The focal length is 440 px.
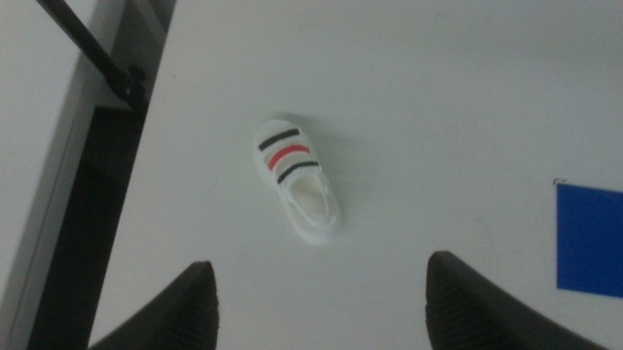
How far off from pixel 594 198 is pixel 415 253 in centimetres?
18.3

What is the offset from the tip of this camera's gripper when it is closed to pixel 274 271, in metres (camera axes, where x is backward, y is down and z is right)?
(-0.286, 0.058, -0.038)

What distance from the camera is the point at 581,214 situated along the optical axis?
0.422 meters

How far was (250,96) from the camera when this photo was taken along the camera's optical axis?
46.3cm

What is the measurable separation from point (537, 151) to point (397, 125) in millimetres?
141

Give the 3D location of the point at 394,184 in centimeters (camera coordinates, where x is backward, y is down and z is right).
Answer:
(-43.3, 0.9, 8.2)

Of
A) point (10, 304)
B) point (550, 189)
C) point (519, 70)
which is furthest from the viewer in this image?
point (519, 70)

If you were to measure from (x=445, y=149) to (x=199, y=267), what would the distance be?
376 mm

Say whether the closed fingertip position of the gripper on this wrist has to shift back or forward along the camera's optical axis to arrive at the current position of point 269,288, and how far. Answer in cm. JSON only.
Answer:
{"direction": "forward", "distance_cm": 28.2}

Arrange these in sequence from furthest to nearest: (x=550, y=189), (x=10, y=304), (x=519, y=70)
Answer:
(x=519, y=70), (x=550, y=189), (x=10, y=304)

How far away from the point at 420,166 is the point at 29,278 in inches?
15.21

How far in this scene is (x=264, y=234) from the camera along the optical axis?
16.41 inches

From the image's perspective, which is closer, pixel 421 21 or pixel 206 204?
pixel 206 204

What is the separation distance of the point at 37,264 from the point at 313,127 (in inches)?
11.69

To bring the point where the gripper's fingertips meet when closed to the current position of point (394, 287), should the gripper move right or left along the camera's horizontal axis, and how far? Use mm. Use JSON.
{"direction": "right", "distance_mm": 72}

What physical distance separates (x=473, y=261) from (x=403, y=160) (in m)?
0.115

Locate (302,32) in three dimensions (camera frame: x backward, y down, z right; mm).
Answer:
(-489, -158, -10)

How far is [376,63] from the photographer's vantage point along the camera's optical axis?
47.6 centimetres

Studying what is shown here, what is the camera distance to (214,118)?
0.455m

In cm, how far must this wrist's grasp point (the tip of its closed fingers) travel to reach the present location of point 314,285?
29.2

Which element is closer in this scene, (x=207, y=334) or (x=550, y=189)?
(x=207, y=334)

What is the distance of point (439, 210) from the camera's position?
425 mm

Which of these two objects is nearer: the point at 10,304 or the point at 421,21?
the point at 10,304

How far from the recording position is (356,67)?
475 mm

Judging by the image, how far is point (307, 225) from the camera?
1.268ft

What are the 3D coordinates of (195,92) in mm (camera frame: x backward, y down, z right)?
(-465, -87, -122)

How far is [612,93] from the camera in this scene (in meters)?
0.464
